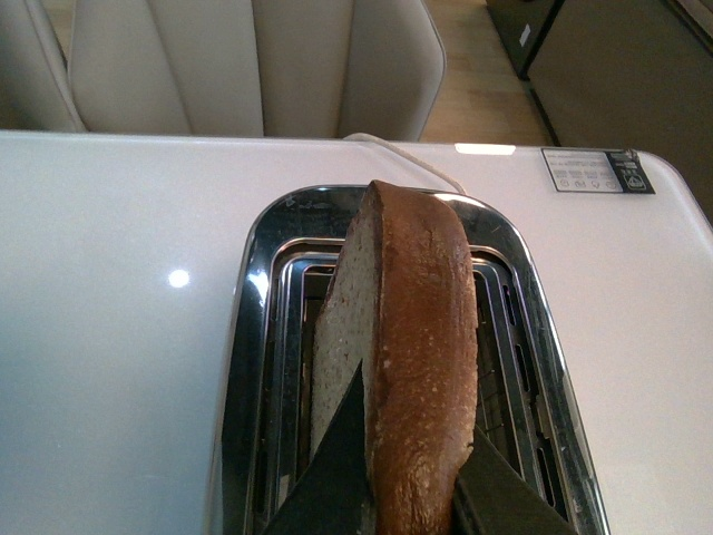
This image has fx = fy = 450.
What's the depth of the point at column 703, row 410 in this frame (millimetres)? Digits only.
421
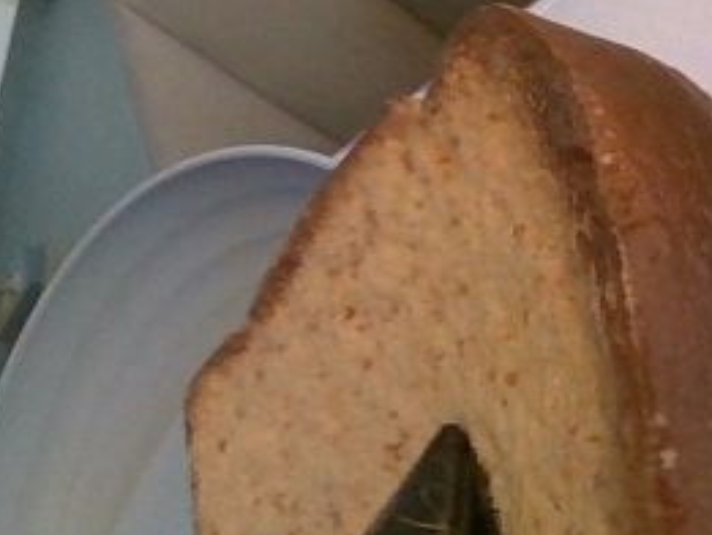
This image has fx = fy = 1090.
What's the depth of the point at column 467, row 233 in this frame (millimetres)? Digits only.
98
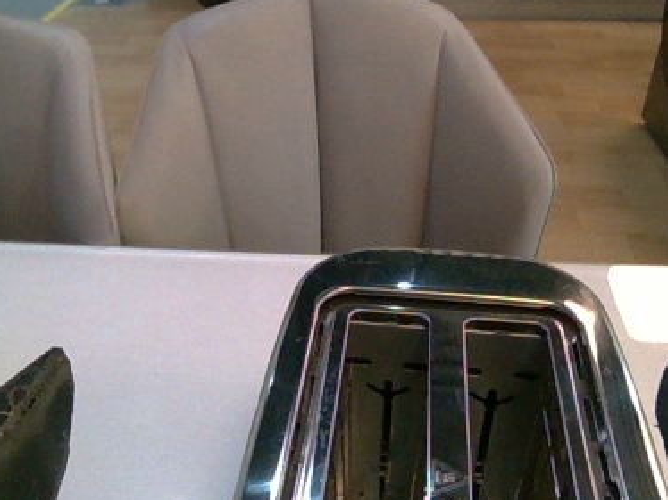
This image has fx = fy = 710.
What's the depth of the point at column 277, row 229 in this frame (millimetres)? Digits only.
892
